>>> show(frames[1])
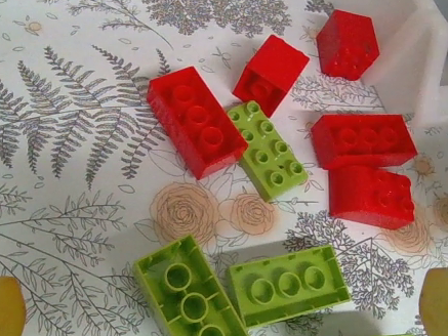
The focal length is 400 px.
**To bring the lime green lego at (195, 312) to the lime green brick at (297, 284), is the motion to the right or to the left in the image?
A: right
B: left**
A

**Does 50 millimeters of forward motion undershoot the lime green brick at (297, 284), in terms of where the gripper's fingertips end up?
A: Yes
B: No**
A

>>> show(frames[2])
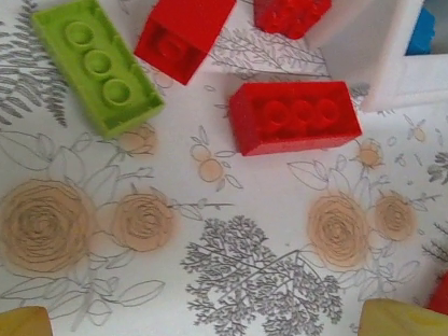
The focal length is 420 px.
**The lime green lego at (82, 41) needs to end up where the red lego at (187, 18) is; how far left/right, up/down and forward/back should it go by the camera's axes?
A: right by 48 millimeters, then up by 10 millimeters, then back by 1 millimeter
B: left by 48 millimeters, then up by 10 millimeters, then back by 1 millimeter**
A

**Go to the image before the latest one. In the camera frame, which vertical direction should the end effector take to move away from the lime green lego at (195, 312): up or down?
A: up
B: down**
A

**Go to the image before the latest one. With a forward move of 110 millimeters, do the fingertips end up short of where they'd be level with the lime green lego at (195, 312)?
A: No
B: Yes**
A

